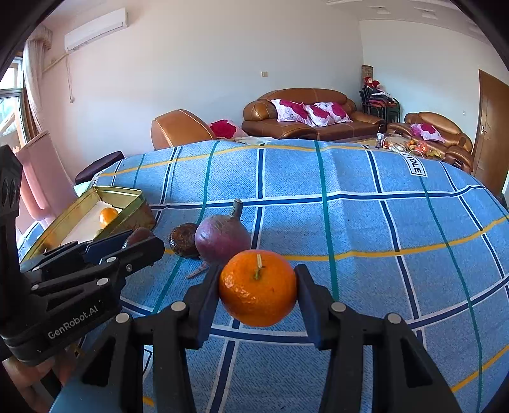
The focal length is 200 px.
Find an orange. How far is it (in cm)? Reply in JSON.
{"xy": [258, 287], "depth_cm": 9.1}
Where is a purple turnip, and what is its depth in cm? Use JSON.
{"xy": [223, 237], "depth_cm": 16.8}
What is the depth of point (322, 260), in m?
0.177
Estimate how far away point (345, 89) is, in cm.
283.0
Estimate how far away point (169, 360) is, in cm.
4.4
